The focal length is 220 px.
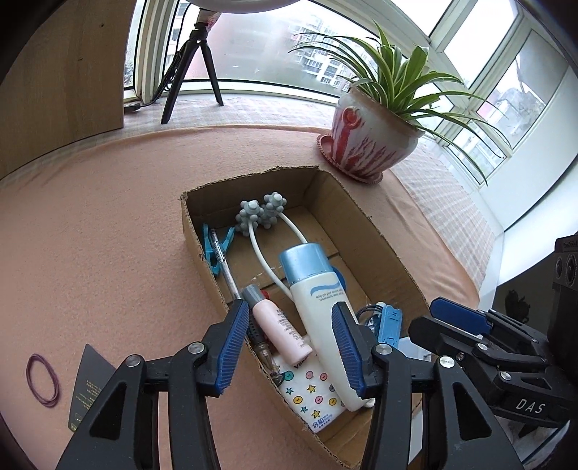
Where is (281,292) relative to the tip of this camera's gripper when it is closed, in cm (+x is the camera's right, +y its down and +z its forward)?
(-0.8, 1.0, 7.9)

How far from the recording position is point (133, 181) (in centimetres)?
22.1

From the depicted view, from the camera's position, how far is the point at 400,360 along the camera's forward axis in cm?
6.8

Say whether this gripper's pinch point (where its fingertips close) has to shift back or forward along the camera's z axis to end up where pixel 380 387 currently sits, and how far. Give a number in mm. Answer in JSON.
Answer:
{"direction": "back", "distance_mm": 69}

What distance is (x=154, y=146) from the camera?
0.862ft

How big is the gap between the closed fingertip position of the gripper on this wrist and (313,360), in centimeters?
5.9

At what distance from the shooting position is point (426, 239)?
371 mm

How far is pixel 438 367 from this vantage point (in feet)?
0.20

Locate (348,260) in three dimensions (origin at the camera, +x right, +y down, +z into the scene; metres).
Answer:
(0.069, 0.018, 0.254)

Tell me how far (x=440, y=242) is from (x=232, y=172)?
420mm

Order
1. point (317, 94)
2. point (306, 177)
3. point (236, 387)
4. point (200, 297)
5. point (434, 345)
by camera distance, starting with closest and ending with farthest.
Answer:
point (434, 345) → point (236, 387) → point (200, 297) → point (306, 177) → point (317, 94)

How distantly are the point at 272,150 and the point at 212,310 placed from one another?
0.875 feet

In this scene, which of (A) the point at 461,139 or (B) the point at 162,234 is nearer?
(B) the point at 162,234

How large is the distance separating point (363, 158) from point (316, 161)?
0.273 ft

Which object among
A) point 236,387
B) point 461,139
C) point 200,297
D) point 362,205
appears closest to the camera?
point 236,387

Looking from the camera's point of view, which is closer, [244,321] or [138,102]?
[244,321]

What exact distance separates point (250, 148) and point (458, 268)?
460mm

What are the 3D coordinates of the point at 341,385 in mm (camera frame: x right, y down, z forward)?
(37, 101, 136)

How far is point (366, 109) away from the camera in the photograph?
0.876ft

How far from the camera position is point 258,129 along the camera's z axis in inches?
14.41

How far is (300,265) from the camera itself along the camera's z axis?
0.17 metres

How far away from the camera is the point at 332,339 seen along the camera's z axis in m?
0.15

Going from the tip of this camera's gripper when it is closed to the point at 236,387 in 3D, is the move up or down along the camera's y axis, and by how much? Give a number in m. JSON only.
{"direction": "down", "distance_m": 0.083}

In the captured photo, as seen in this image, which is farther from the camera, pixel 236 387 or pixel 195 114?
pixel 195 114

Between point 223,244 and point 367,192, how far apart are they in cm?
27.8

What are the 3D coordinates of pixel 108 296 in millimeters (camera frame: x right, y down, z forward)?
(-165, 47, 151)

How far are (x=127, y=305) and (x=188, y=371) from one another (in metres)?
0.14
